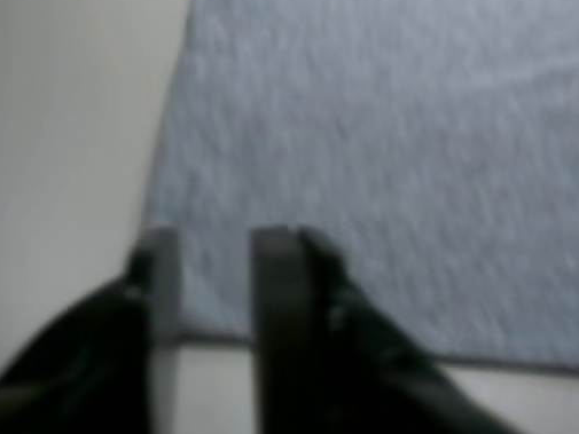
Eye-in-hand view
How far away does the point at x=38, y=132 sit from the point where this was shot (centimeters)? Round it. Don't use digits.
Answer:
Twenty-five centimetres
What is the depth value of the point at x=79, y=206 (centimeters)? Round it. Don't use digits.
Answer:
Twenty-four centimetres
At what distance from the camera does the point at x=90, y=70 appear (centimeters)? Round it. Don't use digits.
Answer:
Twenty-seven centimetres
Does the point at x=345, y=0 lie farther from the camera than the point at x=541, y=397?
Answer:
Yes
how far away is the point at x=562, y=407 from the camera in this shot
In centimeters, please. Round it. Don't use digits.
Answer:
Twenty-one centimetres
What distance separates the point at x=412, y=189 from the camera (centimeters)? Round it. Don't use digits.
Answer:
Twenty-five centimetres
